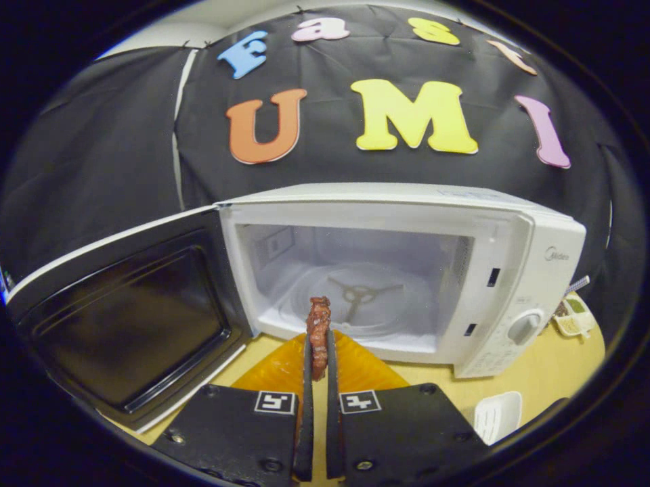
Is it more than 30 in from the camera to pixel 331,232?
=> No.
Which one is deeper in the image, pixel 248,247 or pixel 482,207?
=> Pixel 248,247.
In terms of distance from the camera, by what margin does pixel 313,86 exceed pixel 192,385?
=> Approx. 13.4 in.
